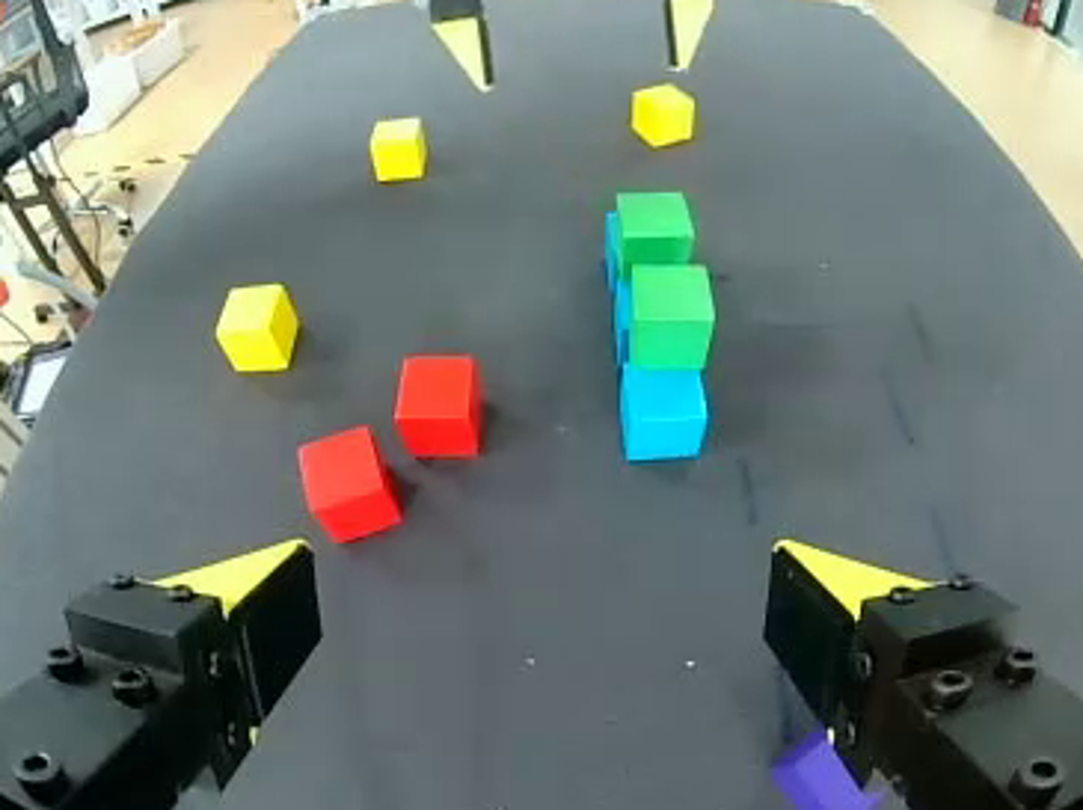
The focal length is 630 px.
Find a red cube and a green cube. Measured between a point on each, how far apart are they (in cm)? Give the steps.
Red cube: pixel (437, 405), depth ≈ 24.0 cm
Green cube: pixel (675, 315), depth ≈ 22.8 cm
Gap in the image plane ≈ 9.6 cm
Depth gap = 24.0 − 22.8 = 1.2 cm
Total distance = √(gap in the image plane² + depth gap²) = √(9.6² + 1.2²) = 9.7 cm
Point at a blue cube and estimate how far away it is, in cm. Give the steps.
Location: (660, 399)
Edges: (621, 415), (707, 415)
Apparent span = 707 − 621 = 86 px
Physical span ≈ 3.3 cm
Depth = focal length × physical span / apparent span = 630 × 3.3 / 86 = 24.2 cm
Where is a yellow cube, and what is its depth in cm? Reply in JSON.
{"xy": [259, 324], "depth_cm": 27.1}
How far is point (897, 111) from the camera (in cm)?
45.9
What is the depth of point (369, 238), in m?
0.357
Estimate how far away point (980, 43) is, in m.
2.684
